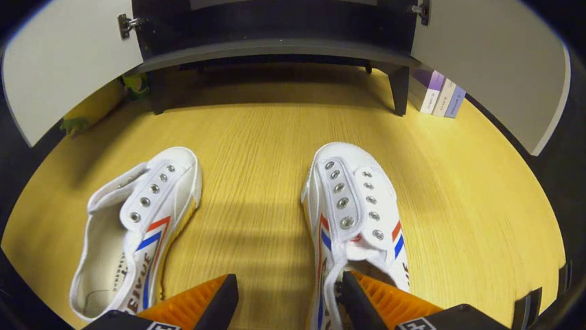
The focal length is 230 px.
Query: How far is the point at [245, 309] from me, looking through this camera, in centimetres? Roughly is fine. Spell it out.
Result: Fourteen centimetres.
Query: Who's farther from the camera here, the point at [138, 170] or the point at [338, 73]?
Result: The point at [338, 73].
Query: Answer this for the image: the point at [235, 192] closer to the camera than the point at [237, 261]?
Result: No.
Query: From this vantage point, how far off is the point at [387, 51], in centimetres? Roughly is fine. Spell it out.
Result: Twenty-eight centimetres.
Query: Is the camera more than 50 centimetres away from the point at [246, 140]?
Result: No.
